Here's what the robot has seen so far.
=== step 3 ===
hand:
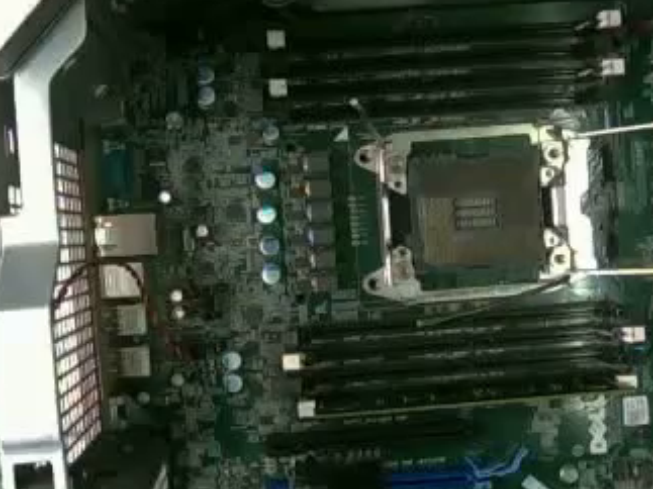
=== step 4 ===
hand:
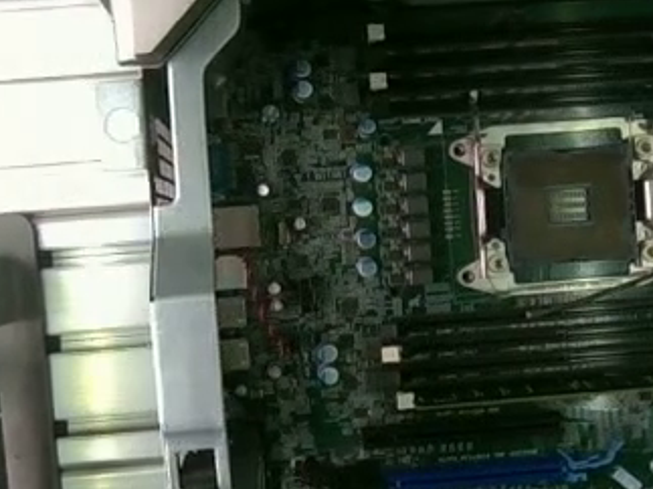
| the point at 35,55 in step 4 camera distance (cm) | 36.0 |
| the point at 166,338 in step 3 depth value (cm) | 34.2 |
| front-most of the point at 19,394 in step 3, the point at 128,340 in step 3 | point at 19,394 in step 3 |
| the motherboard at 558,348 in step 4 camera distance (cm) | 35.8 |
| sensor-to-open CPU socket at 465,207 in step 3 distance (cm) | 35.4 |
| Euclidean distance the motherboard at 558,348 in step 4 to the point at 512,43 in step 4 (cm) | 13.7 |
